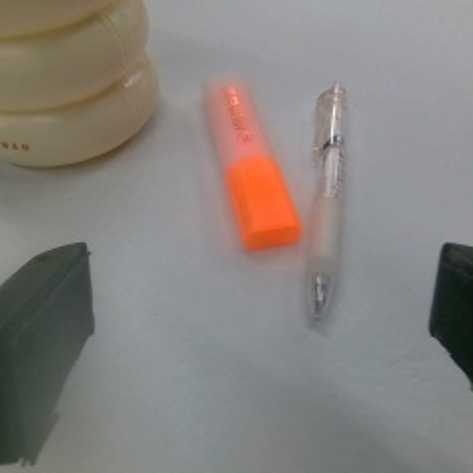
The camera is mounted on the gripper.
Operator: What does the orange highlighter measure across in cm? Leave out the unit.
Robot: 2.1
